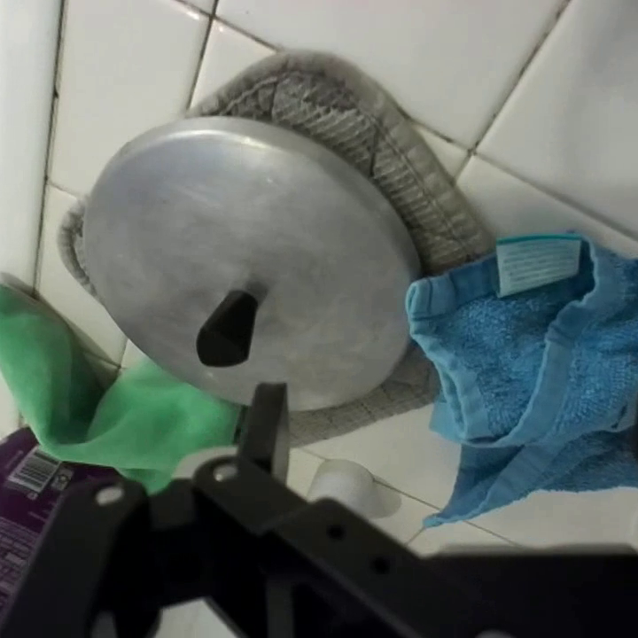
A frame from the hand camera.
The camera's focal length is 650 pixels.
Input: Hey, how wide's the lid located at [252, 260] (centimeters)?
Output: about 14.7 cm
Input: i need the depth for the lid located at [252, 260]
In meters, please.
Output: about 0.271 m
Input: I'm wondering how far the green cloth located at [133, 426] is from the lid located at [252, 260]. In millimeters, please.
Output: about 139 mm
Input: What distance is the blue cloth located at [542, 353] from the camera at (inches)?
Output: about 10.7 in
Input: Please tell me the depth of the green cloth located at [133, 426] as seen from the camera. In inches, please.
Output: about 13.9 in
